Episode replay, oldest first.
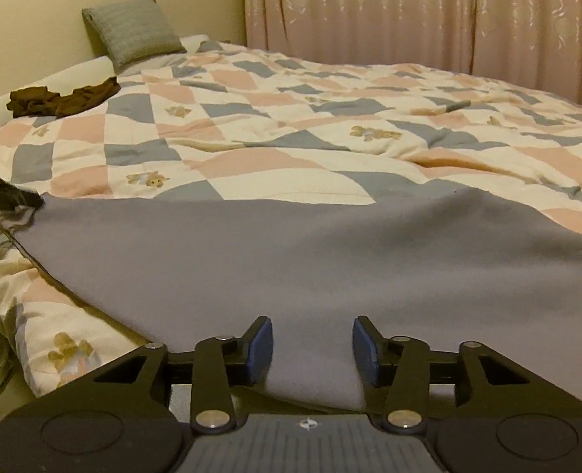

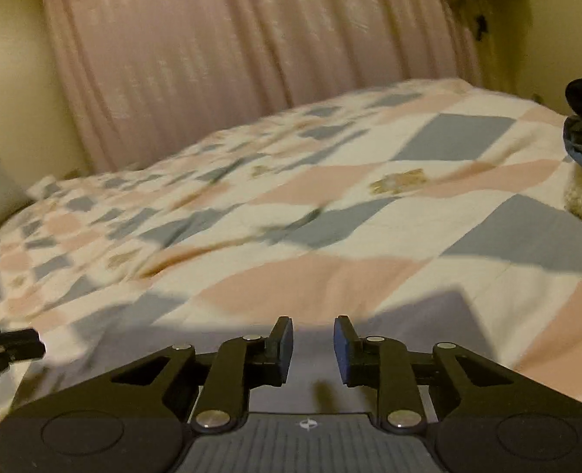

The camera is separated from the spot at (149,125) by 1905 millimeters.
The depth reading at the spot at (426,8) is 1399 millimeters.
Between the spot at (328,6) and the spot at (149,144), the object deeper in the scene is the spot at (149,144).
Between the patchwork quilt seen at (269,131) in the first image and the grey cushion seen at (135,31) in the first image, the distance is 1109 millimeters.
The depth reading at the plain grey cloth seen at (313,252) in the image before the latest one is 223 millimeters.
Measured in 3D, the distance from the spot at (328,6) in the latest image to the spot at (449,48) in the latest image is 734 millimeters.
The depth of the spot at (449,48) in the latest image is 1484 millimeters.
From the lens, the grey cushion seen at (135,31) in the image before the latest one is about 1102 millimeters away.
